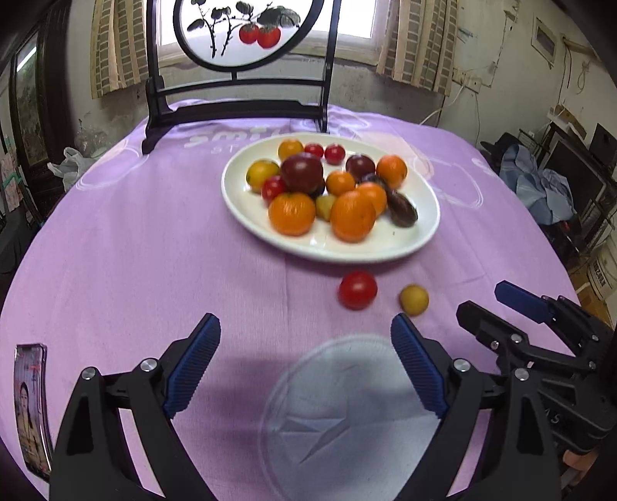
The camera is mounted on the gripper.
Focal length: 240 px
Input: Quick check: width of the loose red tomato? Reply in plain English.
Output: Around 0.030 m across.
Input: Estimate, in the real 3D scene, the distance from the loose red tomato near x=357, y=289 to the small yellow fruit near x=413, y=300. Reply in plain English.
Output: Just about 0.051 m.
